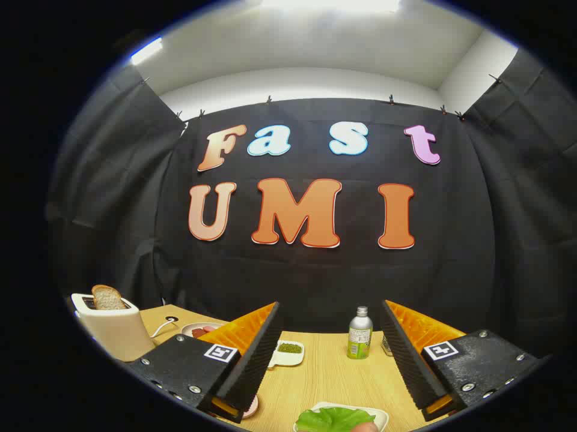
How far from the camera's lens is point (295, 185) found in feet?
2.948

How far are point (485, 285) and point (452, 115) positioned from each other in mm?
1174

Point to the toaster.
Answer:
(114, 330)

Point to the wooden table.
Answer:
(327,378)

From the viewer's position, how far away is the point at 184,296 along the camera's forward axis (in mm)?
963

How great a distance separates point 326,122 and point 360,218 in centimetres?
66.1

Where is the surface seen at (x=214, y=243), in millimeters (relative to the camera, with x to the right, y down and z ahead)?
(-379, 153, 939)

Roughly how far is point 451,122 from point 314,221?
1.088 metres

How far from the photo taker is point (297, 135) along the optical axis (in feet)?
3.257

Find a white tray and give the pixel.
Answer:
(380, 415)

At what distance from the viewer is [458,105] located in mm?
797

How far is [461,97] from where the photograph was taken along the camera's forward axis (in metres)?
0.740

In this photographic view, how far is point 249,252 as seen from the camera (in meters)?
0.869

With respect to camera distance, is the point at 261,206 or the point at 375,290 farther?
the point at 261,206

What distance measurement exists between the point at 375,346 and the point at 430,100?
1.823 meters

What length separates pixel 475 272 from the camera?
21.44 inches

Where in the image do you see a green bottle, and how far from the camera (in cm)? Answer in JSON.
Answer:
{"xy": [359, 333], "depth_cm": 38.9}

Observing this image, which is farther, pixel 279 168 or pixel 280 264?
pixel 279 168

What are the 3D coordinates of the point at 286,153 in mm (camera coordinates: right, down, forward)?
(-19, -367, 969)

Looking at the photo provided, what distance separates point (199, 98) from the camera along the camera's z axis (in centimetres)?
157.4
